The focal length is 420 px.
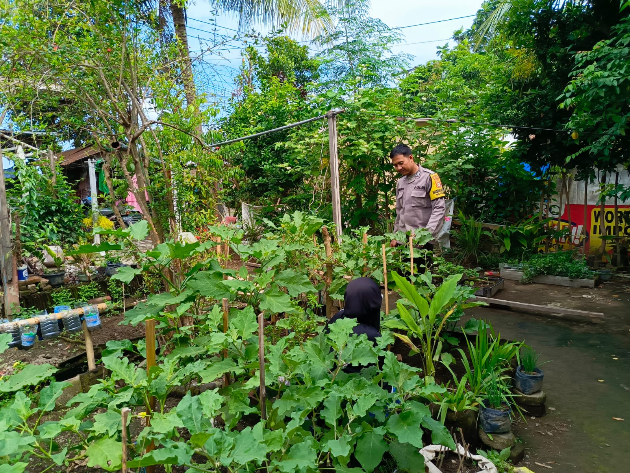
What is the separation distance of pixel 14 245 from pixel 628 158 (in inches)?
328

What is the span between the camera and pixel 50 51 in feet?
11.9

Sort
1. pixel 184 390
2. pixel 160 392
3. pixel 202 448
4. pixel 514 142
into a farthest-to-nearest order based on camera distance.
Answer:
pixel 514 142 > pixel 184 390 > pixel 160 392 > pixel 202 448

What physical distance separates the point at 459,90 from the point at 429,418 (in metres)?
8.60

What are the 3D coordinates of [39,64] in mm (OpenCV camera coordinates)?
(-2657, -1660, 4008)

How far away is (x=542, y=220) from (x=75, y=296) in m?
7.41

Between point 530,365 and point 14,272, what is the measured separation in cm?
535

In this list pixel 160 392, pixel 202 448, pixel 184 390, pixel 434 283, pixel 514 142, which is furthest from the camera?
pixel 514 142

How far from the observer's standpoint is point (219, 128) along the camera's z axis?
8.20 meters

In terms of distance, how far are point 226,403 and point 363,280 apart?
104 centimetres

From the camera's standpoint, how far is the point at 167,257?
7.79ft

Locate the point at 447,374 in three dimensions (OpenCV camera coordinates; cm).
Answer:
(101, 105, 318)

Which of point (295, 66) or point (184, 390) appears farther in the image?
point (295, 66)

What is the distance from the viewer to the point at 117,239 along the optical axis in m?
4.53

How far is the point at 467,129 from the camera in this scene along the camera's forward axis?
7156mm

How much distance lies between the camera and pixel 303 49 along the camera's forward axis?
42.3ft

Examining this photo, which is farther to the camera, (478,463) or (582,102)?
(582,102)

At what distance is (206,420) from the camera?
171 cm

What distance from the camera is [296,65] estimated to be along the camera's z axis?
44.3 ft

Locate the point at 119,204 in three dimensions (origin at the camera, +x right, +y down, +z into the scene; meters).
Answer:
(-2.53, -0.42, 5.39)

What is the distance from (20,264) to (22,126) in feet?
6.03

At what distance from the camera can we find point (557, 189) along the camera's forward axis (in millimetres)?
8398
